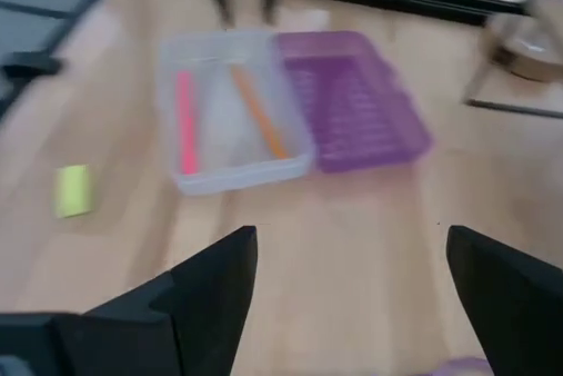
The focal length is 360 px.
Looking at the yellow eraser, you'd find the gripper off to the right in this shot.
If the orange pencil at (x=240, y=76) were picked up and set down at the yellow eraser, it would have traveled across the image to the left.
In the image, the pink pencil at (x=186, y=91) is, relative to the yellow eraser, on the right.
Toward the yellow eraser, the orange pencil at (x=240, y=76) must move in the image in this vertical direction: down.
In this shot, the vertical image direction of the pink pencil at (x=186, y=91) with respect to the yellow eraser is up.
